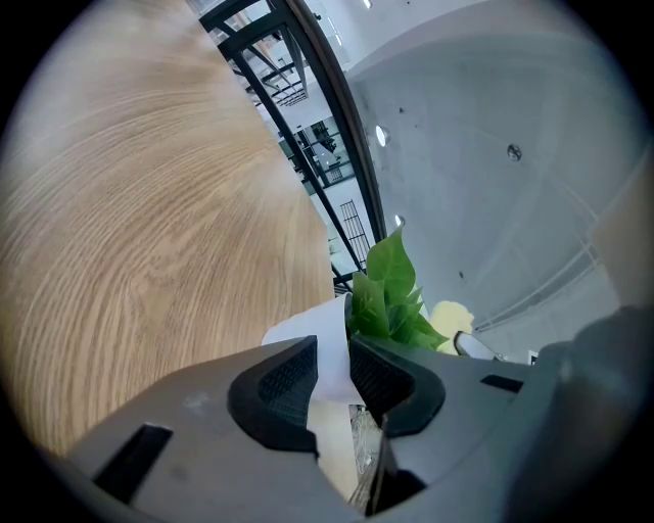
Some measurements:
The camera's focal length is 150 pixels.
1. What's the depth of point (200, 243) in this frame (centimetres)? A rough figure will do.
That's 11 centimetres.
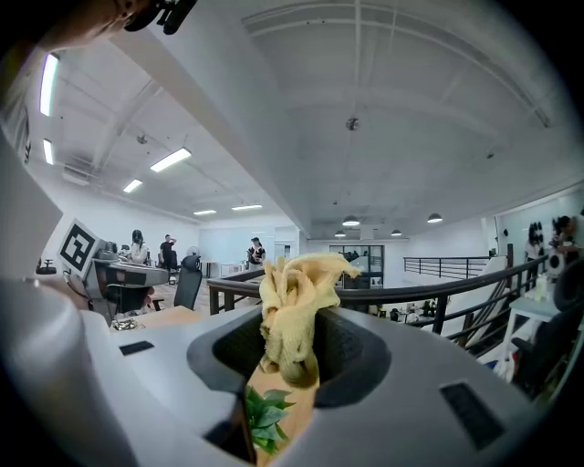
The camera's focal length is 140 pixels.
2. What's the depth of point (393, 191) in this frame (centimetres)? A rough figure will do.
That's 402 centimetres.
